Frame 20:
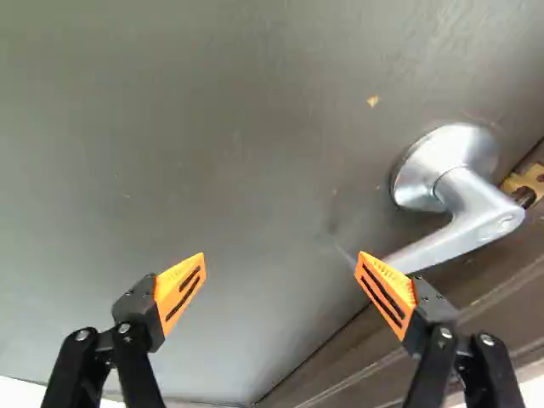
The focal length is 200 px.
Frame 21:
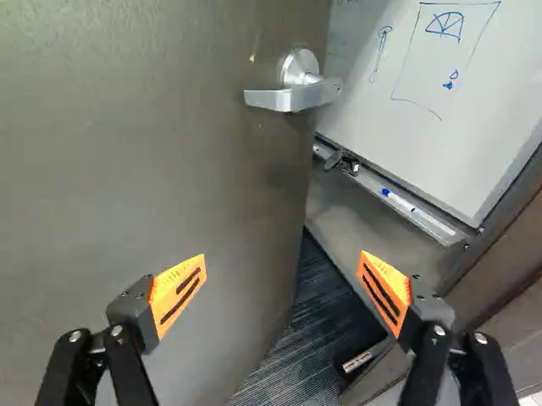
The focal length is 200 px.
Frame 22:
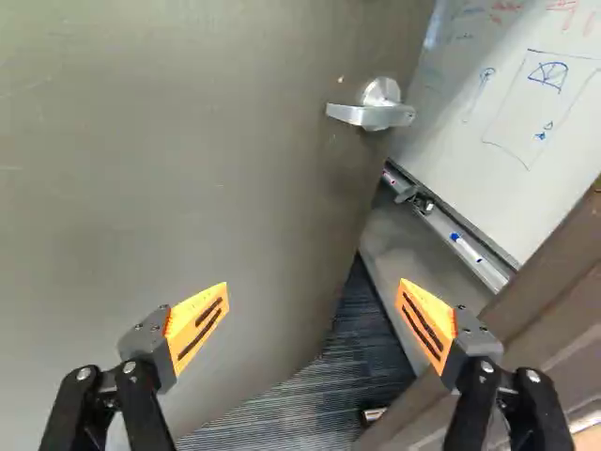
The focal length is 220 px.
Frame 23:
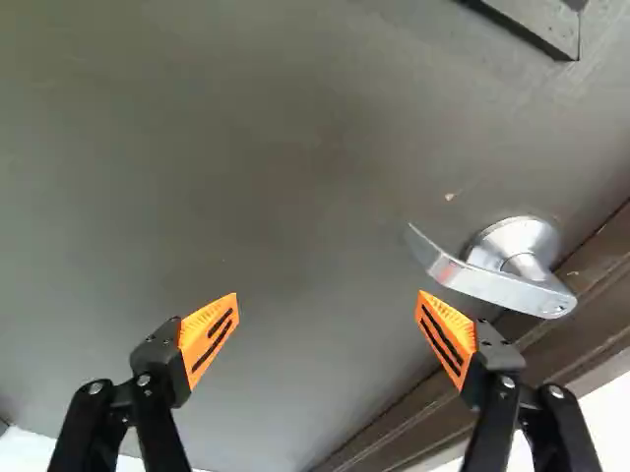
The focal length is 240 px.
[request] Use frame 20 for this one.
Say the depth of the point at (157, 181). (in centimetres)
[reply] about 15.5 centimeters
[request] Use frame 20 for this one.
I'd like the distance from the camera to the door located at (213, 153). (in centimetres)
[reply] about 14.4 centimeters
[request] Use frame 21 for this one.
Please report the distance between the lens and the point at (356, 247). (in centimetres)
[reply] about 101.8 centimeters
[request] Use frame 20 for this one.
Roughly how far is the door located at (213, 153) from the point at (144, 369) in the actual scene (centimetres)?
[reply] about 12.5 centimeters
